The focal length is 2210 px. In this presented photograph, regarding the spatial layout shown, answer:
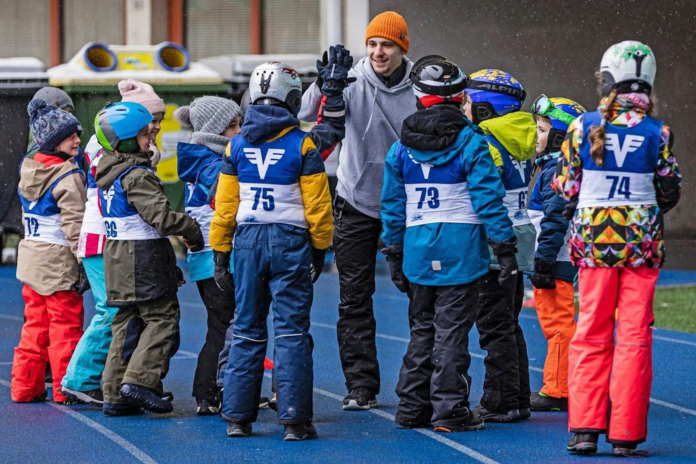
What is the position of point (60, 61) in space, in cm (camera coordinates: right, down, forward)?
(-675, -400, 5178)

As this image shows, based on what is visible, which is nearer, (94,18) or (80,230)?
(80,230)

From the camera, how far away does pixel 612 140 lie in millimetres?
10977

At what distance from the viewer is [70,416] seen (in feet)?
44.5

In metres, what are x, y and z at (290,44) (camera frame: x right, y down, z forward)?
(-1.32, -4.28, 50.37)

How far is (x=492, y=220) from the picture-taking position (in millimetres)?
11906

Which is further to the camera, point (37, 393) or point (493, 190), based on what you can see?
point (37, 393)

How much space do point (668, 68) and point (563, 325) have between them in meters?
32.2

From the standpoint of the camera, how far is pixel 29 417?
13.5 m

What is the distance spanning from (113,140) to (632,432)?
4151mm

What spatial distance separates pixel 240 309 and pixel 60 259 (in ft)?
9.03

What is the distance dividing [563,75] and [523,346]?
32495 mm

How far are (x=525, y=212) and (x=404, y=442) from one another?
2102mm

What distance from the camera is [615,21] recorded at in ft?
148

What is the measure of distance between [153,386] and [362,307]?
1570mm

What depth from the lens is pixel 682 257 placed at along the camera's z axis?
123ft

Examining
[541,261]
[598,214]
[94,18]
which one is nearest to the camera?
[598,214]

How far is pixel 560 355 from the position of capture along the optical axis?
14.0 metres

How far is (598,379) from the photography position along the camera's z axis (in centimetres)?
1107

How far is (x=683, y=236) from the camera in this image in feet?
149

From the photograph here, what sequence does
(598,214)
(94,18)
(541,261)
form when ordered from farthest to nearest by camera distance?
(94,18) → (541,261) → (598,214)

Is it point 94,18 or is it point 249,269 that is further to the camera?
point 94,18

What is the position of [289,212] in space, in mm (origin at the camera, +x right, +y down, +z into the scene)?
(-319, -106, 12047)
